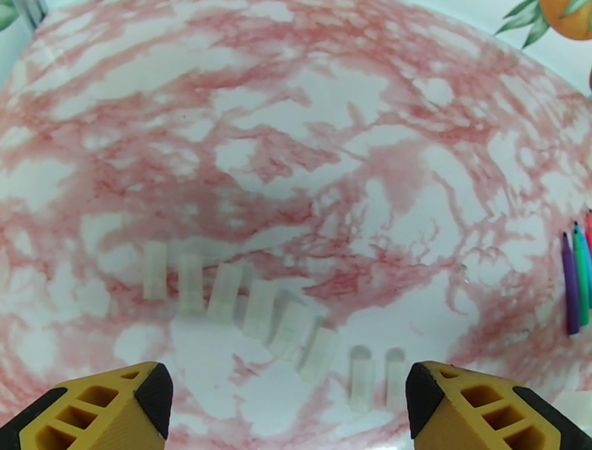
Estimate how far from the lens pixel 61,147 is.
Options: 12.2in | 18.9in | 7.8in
7.8in
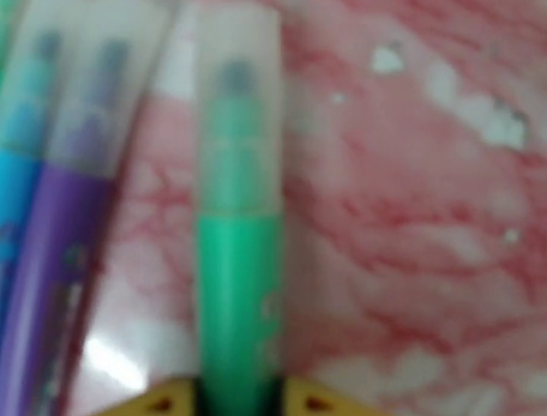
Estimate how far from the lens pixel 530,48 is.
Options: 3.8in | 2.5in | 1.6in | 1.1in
3.8in
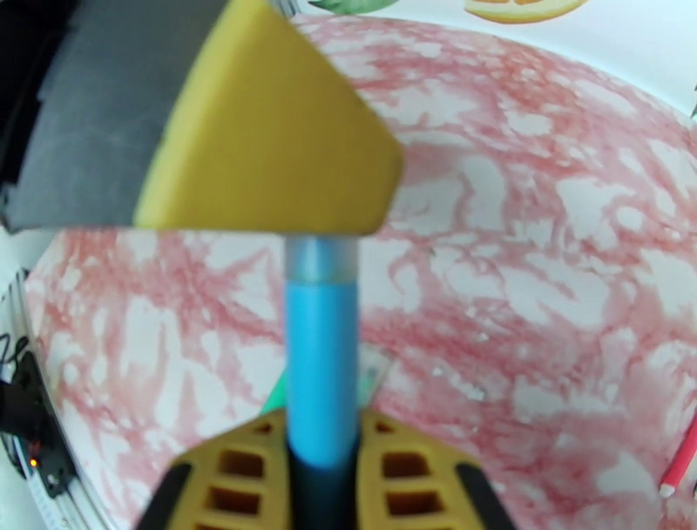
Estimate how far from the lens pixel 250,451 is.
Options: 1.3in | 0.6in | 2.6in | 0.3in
2.6in
